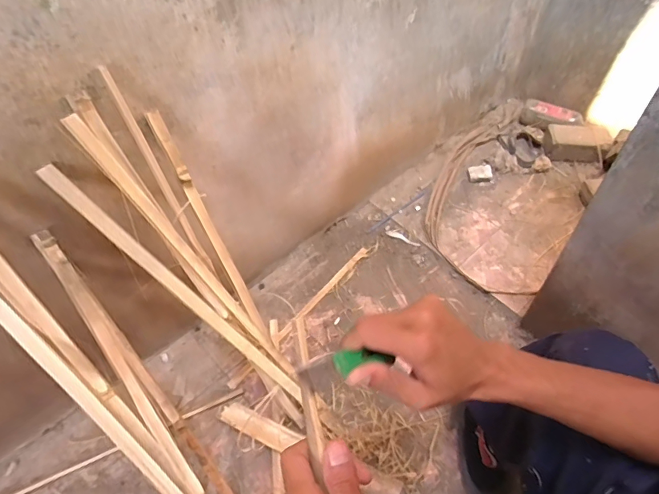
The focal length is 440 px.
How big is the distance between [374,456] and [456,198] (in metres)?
0.751

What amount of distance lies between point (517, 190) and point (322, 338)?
0.739m

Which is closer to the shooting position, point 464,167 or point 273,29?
point 273,29

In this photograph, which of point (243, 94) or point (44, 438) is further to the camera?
point (44, 438)

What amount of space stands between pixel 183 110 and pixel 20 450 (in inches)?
30.13

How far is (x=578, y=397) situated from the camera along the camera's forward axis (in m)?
0.385

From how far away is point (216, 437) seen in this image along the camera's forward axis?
0.982 metres

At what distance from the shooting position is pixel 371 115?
1.115 m

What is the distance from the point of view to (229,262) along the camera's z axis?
34.67 inches

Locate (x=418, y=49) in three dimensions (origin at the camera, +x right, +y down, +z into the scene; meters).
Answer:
(0.228, -0.499, 1.077)

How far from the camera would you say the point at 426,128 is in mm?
1321

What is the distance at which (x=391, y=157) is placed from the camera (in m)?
1.288

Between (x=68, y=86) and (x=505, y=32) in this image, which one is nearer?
(x=68, y=86)

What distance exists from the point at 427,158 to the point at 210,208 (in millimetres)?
758

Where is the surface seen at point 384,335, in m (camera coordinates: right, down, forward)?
(0.047, 0.071, 0.357)

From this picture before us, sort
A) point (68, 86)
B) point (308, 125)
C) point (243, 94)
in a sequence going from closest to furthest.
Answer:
point (68, 86), point (243, 94), point (308, 125)

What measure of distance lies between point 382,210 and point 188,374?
65.7cm

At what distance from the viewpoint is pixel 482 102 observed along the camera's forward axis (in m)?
1.456

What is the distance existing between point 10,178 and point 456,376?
2.158 feet

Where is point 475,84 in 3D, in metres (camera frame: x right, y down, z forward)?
(0.473, -0.525, 1.351)

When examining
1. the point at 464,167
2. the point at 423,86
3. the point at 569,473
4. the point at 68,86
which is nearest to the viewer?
the point at 569,473

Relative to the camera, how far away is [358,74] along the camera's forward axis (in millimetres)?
989

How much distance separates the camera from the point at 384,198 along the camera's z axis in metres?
1.342
